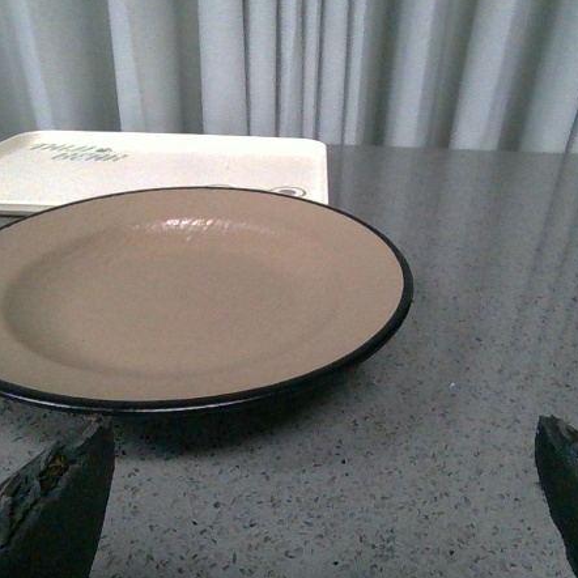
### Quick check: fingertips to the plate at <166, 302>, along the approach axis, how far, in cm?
The plate at <166, 302> is 17.3 centimetres ahead.

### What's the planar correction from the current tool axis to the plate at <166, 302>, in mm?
The sideways and vertical offset from the gripper's axis to the plate at <166, 302> is 66 millimetres to the left and 67 millimetres down.

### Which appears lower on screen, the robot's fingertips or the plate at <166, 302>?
In the camera image, the robot's fingertips appear lower than the plate at <166, 302>.

